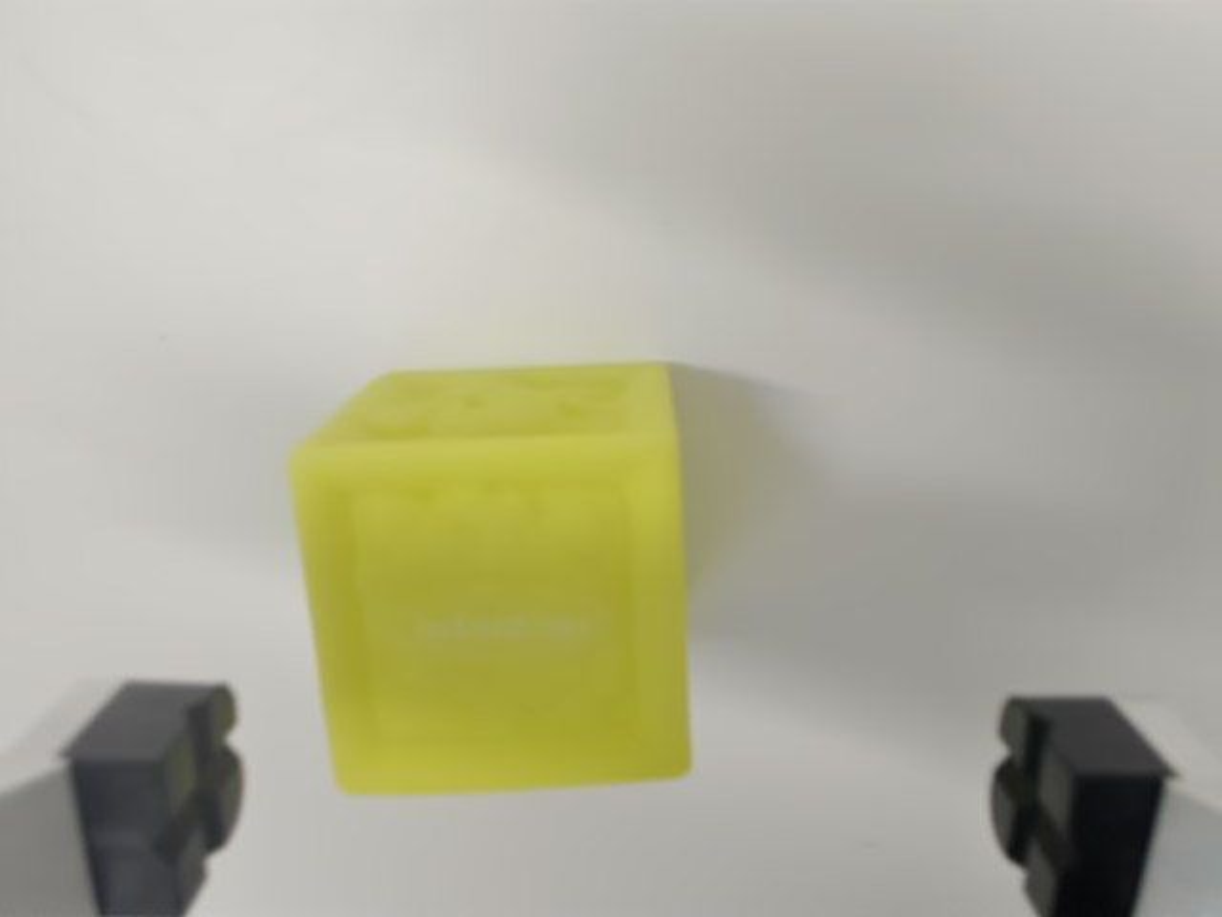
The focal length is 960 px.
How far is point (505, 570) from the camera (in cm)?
14.0
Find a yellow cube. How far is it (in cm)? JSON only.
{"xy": [489, 520], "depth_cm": 13.9}
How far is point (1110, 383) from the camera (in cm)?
18.3
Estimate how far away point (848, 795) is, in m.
0.208
